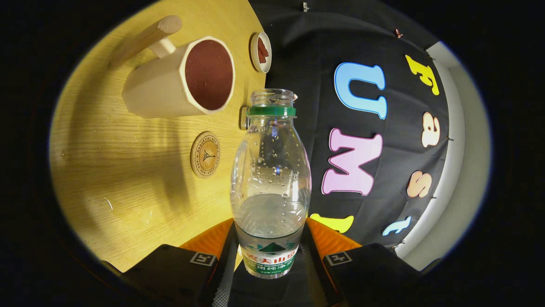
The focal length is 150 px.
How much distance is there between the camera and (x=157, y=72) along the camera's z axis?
0.071m

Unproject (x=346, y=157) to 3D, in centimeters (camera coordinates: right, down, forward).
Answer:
(33.3, 2.1, 62.8)

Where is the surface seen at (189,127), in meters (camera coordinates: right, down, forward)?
(-0.144, -0.053, 0.235)

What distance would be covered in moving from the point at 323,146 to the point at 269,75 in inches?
18.36

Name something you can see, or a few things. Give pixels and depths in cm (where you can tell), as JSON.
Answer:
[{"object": "small white dish", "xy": [261, 52]}, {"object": "black cloth wall", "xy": [323, 56], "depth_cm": 58.0}, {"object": "cream mug", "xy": [182, 79], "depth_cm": 7.4}, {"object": "wooden table", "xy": [124, 177]}, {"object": "round cork coaster", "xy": [204, 154], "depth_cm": 26.6}, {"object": "clear plastic bottle", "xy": [270, 177]}]

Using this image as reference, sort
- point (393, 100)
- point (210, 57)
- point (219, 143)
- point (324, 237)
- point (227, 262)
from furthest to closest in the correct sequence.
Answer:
point (393, 100), point (219, 143), point (210, 57), point (324, 237), point (227, 262)

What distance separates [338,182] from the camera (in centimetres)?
65.3

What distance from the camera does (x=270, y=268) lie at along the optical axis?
0.331 feet

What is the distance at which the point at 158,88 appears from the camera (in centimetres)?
7.9

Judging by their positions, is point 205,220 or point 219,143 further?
point 219,143

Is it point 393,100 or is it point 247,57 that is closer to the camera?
point 247,57

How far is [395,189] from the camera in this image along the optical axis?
0.607 m

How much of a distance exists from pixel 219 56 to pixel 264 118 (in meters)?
0.115

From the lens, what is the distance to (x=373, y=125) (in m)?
0.583

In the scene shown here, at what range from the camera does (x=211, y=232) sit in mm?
103

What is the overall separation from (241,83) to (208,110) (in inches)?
15.27

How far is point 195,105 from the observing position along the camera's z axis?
0.302 ft

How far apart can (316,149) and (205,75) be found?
22.78 inches
